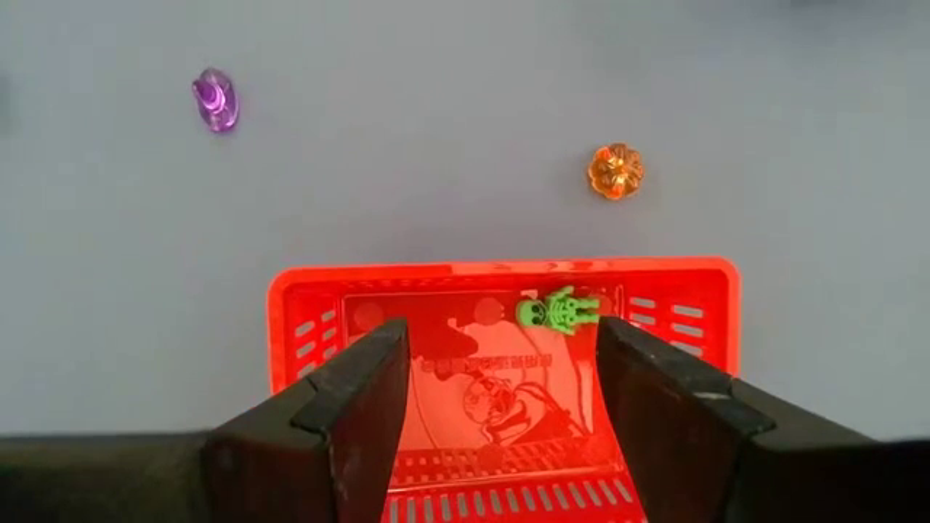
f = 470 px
Which vertical adjustment, up or down in the camera picture, aims the jaws straight at the red tray at <502, 369>?

down

With 4 centimeters more along my pointing direction, would I still be short of the red tray at <502, 369>? (yes/no)

yes

